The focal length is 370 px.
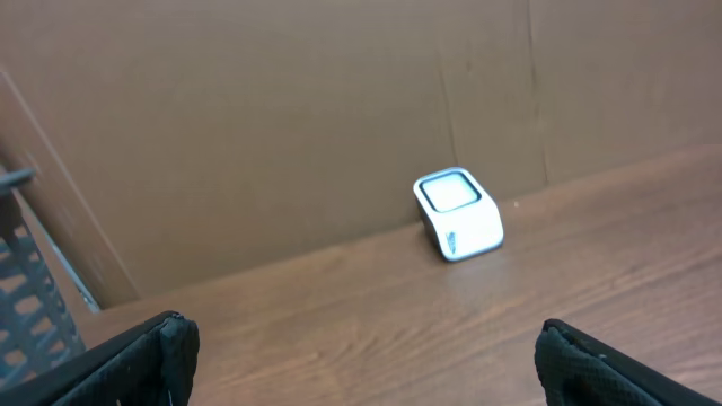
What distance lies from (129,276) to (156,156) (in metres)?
0.262

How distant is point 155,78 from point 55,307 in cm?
39.1

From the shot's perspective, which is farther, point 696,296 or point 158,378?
point 696,296

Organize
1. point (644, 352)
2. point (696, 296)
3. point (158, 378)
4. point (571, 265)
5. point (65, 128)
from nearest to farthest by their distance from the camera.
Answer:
point (158, 378) → point (644, 352) → point (696, 296) → point (571, 265) → point (65, 128)

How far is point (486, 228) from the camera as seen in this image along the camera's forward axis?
49.0 centimetres

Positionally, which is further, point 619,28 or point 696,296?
point 619,28

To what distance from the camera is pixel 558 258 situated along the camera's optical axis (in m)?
0.447

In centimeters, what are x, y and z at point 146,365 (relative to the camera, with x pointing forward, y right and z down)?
(7.8, -4.7, 3.5)

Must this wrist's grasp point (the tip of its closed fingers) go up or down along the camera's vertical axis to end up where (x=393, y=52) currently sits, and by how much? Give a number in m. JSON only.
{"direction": "up", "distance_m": 0.261}

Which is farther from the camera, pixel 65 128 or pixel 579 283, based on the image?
pixel 65 128

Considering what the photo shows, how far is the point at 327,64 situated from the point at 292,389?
0.441 meters

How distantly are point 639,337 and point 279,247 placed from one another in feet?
1.756

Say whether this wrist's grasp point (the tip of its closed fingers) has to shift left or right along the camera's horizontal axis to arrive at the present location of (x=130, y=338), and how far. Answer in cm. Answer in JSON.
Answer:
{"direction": "left", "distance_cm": 4.7}

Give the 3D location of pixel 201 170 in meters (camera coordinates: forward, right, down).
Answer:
(0.619, -0.273, -0.056)

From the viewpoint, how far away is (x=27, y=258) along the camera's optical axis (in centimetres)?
27.6

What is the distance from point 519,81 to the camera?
0.570 metres

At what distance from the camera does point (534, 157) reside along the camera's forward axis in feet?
2.020

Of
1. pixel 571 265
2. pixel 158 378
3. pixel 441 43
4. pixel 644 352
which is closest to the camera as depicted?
pixel 158 378

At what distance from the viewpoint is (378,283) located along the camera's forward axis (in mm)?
508

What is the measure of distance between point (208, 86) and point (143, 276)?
1.295 feet

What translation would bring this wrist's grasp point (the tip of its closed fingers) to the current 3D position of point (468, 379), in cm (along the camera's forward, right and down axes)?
(23.4, 9.7, 12.5)

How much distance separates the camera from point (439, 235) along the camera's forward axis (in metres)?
0.487

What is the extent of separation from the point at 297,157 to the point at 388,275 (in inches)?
9.78

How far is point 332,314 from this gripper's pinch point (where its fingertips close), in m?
0.394

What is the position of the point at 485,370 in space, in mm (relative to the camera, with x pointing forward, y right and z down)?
(333, 113, 152)

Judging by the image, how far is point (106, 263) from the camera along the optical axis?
690 millimetres

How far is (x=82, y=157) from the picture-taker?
1.997ft
